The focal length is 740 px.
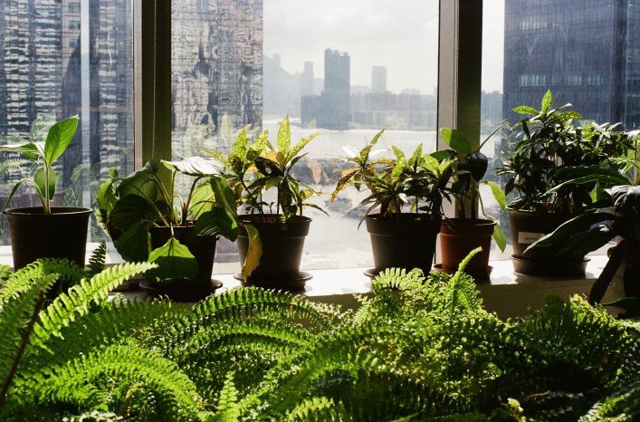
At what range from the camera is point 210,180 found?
2569 millimetres

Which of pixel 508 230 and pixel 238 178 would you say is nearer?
pixel 238 178

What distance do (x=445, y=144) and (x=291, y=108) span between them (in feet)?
2.44

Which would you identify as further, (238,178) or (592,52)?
(592,52)

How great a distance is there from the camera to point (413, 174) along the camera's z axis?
117 inches

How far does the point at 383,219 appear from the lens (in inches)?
115

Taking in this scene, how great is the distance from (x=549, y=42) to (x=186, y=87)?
6.02 feet

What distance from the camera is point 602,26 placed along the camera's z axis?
149 inches

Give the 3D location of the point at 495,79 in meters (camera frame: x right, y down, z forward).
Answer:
(0.85, -0.64, 3.58)

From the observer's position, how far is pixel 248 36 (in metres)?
3.22

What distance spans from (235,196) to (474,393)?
94.1 inches

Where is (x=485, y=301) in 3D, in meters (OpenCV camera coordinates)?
(0.67, 0.36, 2.99)

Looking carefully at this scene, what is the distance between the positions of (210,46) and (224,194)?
3.09 ft

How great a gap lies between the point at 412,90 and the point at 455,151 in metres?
0.49

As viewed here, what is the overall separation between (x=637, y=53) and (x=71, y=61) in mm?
2806

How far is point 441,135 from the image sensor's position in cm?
331

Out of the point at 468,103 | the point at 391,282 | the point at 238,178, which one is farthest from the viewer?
the point at 468,103

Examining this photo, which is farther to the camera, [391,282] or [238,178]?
[238,178]

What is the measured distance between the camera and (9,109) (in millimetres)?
2924

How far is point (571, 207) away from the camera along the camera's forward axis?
319 centimetres

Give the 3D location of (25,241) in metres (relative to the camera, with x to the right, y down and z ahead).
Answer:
(-0.98, 0.10, 2.47)

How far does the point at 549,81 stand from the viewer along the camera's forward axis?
3733mm

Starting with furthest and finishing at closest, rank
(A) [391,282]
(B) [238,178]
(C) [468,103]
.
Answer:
(C) [468,103], (B) [238,178], (A) [391,282]
